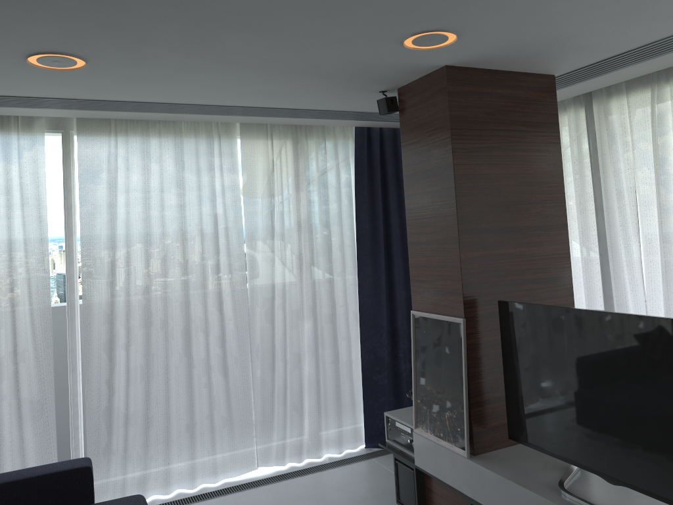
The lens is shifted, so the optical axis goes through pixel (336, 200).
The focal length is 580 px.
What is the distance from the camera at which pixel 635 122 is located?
3.78 m

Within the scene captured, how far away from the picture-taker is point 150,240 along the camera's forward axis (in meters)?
3.97

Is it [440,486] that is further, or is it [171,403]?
[171,403]

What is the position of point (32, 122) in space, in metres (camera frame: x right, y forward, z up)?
(-1.98, 3.79, 0.51)

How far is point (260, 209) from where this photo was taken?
4403 mm

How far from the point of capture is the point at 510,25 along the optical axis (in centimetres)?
257

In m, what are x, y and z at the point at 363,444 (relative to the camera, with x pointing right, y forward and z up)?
(0.22, 4.60, -1.94)

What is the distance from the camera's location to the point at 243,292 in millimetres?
4248

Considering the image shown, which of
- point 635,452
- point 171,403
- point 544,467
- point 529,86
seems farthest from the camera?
point 171,403

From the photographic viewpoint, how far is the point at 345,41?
8.69 ft

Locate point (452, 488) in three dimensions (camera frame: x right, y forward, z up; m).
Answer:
(0.61, 3.07, -1.52)

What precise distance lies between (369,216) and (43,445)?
2779mm

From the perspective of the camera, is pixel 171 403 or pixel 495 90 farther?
pixel 171 403

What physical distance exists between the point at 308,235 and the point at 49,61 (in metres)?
2.34

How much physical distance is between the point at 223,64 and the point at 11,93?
4.11ft

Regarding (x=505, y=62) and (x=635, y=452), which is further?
(x=505, y=62)

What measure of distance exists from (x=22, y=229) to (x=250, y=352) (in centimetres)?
173

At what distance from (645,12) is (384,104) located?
4.95 ft

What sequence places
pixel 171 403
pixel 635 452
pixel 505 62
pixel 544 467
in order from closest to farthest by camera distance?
pixel 635 452 → pixel 544 467 → pixel 505 62 → pixel 171 403

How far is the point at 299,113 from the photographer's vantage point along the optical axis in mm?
4083

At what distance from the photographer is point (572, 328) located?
8.47 ft

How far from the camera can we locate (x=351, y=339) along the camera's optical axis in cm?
462

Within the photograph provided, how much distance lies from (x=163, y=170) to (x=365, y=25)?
217 centimetres
